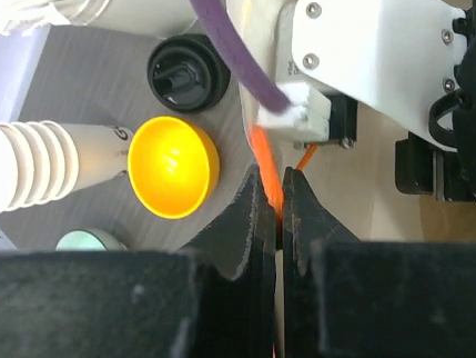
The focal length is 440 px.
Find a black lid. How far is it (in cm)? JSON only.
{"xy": [189, 76], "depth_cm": 47.5}
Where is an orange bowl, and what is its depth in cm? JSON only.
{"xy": [173, 159], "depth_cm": 50.8}
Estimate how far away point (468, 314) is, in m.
0.031
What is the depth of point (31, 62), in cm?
64.9
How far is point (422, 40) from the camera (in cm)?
16.4
